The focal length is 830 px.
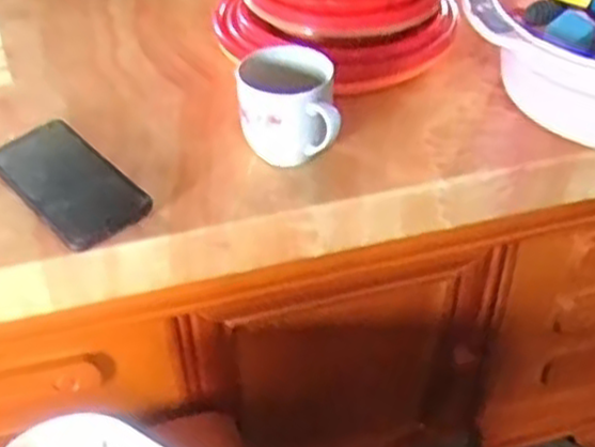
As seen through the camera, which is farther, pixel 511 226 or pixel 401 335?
pixel 401 335

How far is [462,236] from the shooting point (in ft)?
2.506

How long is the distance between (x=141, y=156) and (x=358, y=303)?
0.884ft

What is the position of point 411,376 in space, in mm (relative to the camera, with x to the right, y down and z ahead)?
(131, 176, 957)

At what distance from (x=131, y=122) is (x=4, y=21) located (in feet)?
0.901

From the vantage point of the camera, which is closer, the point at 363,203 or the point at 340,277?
the point at 363,203

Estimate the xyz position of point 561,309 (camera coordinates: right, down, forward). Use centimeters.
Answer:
(28.9, 9.4, 91.5)

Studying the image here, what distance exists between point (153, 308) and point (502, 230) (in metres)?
0.325

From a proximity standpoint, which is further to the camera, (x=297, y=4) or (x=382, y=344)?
(x=382, y=344)

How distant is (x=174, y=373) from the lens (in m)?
0.800

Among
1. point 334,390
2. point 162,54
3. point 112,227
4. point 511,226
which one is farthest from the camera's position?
point 334,390

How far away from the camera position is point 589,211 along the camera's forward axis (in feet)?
2.564

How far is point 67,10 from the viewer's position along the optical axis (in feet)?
3.139

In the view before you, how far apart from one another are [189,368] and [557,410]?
19.51 inches

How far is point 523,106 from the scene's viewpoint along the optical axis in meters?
0.737

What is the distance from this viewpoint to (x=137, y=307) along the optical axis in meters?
0.738

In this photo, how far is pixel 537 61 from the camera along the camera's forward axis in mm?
687

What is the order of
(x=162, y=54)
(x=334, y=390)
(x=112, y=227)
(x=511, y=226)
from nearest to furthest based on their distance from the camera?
(x=112, y=227) → (x=511, y=226) → (x=162, y=54) → (x=334, y=390)

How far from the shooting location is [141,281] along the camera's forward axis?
2.187ft

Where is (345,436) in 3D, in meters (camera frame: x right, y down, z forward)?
(0.059, 0.263, 1.031)

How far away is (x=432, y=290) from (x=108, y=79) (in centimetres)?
38.8

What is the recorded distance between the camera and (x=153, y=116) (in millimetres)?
768

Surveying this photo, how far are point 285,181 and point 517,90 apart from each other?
220mm
